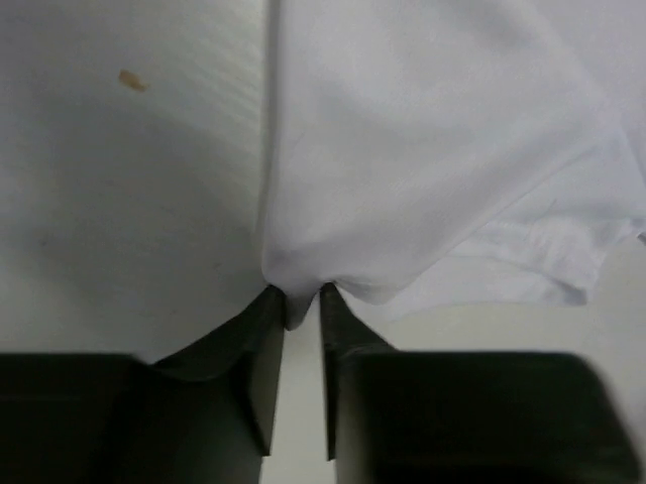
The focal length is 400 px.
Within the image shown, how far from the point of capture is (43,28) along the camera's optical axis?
0.085 metres

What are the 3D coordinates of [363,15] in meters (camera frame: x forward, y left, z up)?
(0.101, -0.012, 0.059)

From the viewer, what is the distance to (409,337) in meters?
0.191

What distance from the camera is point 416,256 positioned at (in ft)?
0.519

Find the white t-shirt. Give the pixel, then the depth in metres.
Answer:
(424, 151), 0.135 metres

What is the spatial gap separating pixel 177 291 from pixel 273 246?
0.037 m

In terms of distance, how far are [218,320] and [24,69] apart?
3.80 inches

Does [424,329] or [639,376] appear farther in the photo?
[639,376]

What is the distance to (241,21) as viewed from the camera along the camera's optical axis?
0.309 feet

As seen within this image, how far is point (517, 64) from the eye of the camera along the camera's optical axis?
122mm

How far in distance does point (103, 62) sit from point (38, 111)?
0.020 meters

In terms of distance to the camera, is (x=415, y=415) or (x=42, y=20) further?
(x=42, y=20)

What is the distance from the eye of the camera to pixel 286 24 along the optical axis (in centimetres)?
9.7

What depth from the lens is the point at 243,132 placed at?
110 mm

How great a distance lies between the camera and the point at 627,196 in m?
0.168

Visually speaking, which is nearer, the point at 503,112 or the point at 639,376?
the point at 503,112

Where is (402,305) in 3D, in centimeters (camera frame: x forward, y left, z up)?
(17.6, -3.9, -2.6)

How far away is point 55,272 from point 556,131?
0.175m
